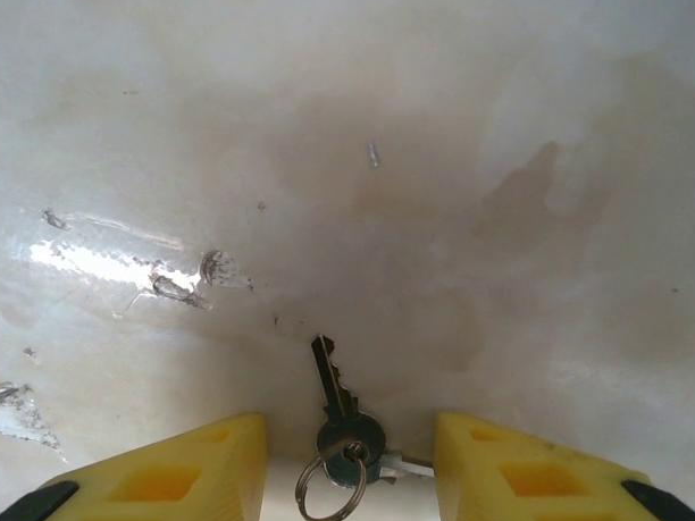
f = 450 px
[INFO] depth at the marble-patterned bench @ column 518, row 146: 0.07 metres
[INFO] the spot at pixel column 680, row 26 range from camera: 0.07 metres
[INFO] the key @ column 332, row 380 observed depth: 0.09 metres
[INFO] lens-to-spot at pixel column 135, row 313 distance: 0.08 metres
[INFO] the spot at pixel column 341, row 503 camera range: 0.10 metres
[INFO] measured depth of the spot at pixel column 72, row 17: 0.07 metres
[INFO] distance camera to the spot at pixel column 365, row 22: 0.07 metres
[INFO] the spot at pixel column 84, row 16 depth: 0.07 metres
